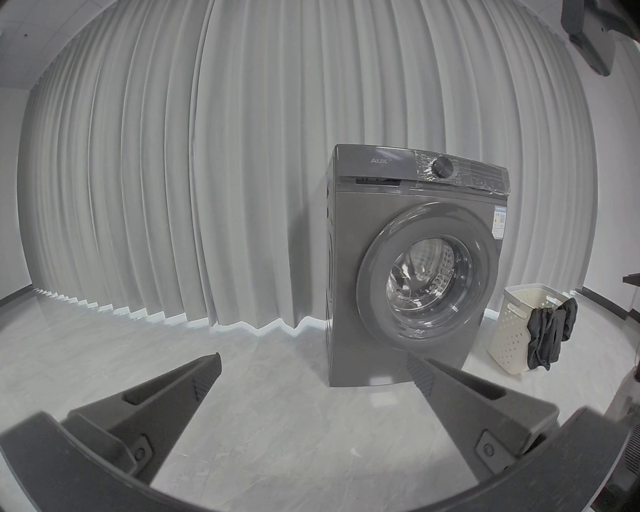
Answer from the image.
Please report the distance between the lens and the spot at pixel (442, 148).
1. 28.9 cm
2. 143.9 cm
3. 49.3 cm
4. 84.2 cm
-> 4
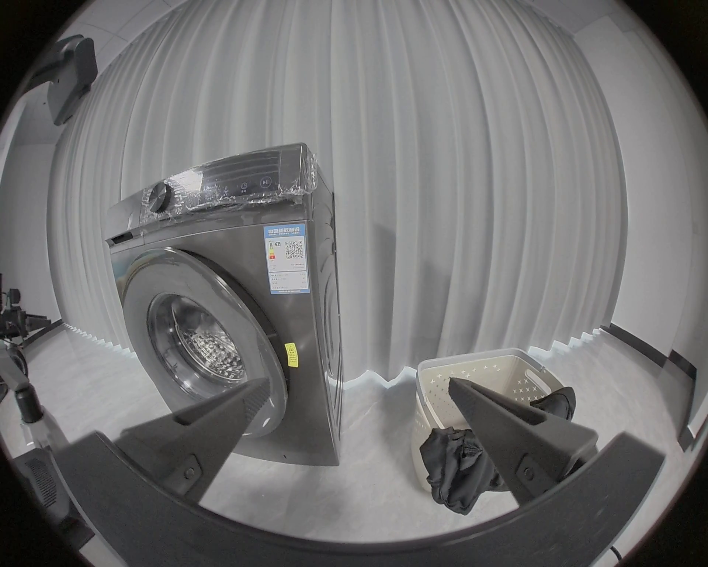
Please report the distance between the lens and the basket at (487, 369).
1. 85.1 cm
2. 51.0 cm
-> 2
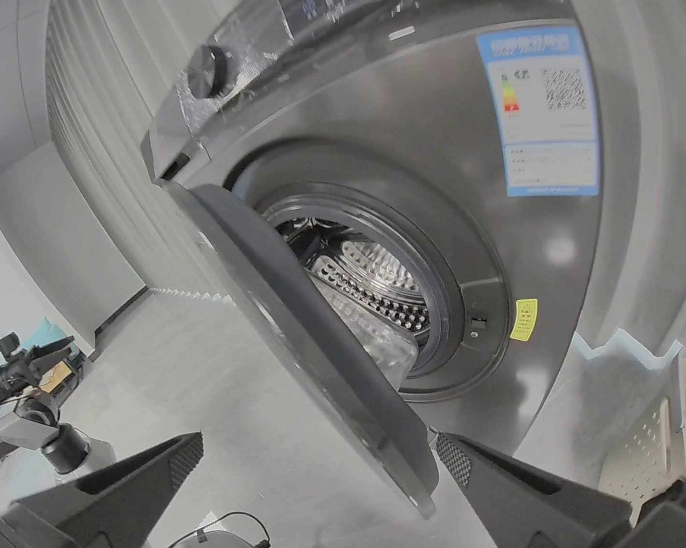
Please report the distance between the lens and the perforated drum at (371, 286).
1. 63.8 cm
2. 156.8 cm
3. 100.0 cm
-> 1
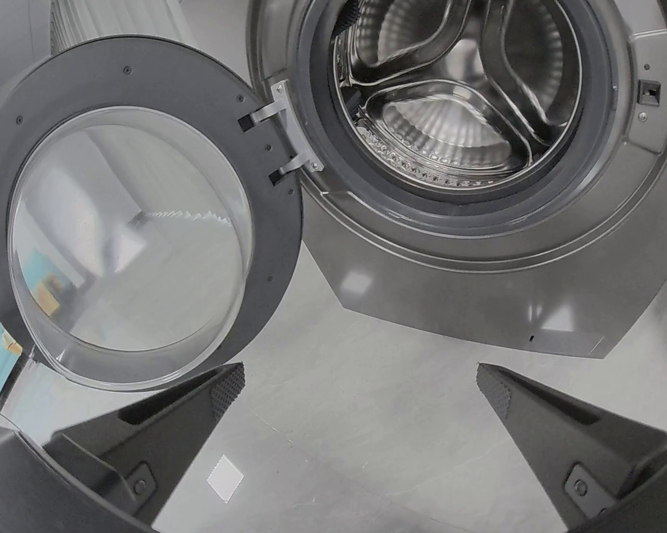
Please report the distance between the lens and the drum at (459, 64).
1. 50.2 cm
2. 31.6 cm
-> 2
